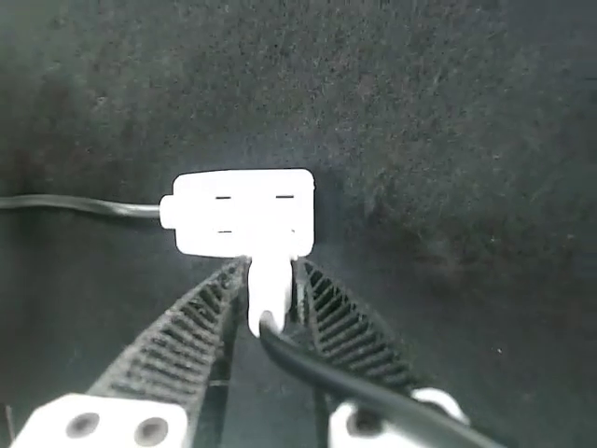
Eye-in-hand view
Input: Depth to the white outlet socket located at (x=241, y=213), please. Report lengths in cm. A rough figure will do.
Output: 14
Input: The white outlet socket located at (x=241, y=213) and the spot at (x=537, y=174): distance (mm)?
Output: 107
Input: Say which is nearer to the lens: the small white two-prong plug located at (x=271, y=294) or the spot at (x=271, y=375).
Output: small white two-prong plug located at (x=271, y=294)
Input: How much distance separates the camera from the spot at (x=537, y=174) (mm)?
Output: 154
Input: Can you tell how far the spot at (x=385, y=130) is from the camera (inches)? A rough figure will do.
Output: 6
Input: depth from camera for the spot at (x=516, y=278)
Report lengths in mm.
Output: 159
